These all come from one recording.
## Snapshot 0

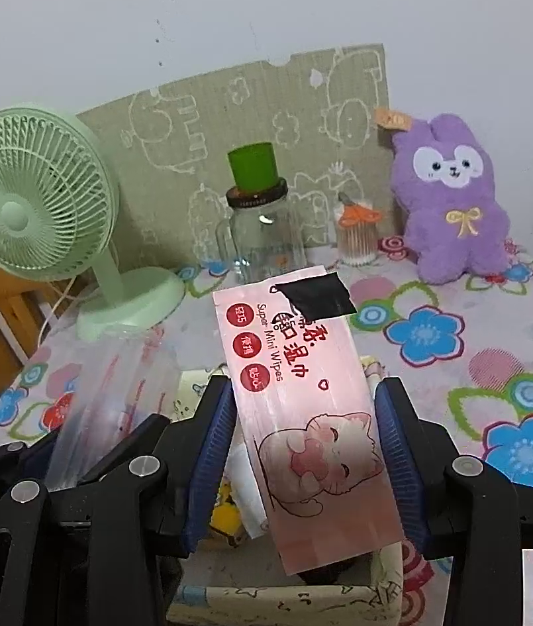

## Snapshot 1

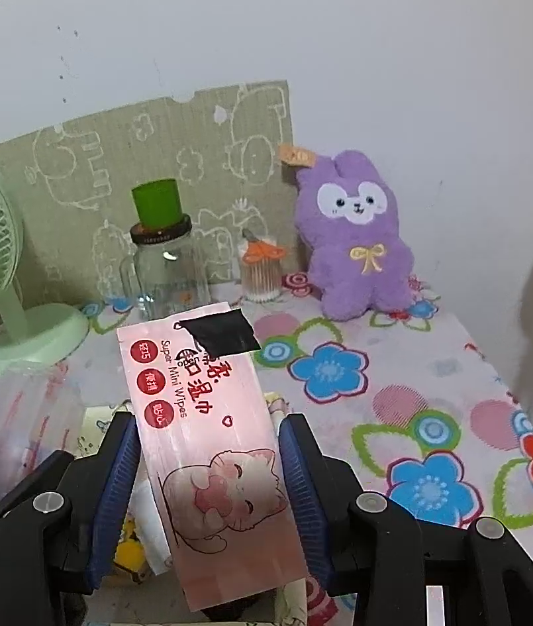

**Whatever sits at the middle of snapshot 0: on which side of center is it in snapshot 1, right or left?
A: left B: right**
A: left

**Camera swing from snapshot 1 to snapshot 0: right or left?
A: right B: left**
B: left

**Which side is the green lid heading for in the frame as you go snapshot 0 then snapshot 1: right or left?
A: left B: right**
A: left

